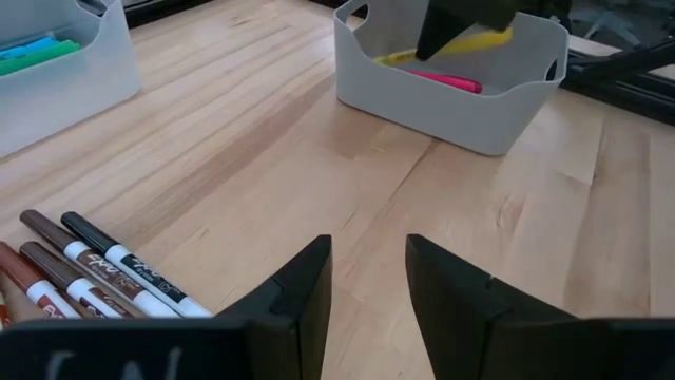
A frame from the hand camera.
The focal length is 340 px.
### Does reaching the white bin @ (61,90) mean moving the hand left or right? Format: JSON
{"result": "left"}

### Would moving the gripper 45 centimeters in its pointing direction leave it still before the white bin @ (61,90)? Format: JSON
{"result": false}

